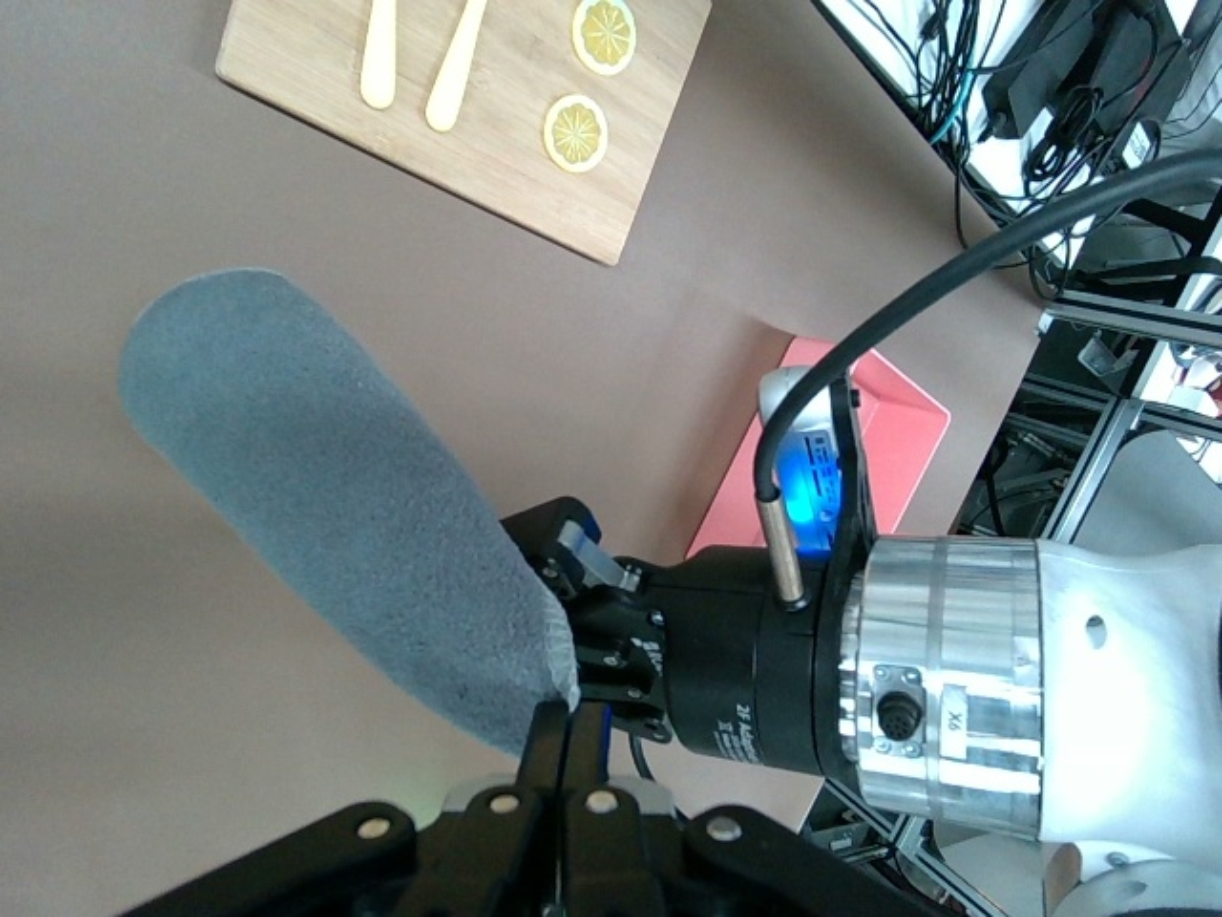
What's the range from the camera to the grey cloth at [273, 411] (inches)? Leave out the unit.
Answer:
6.4
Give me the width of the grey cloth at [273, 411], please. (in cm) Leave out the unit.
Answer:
4.7
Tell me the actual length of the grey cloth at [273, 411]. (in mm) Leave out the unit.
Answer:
126
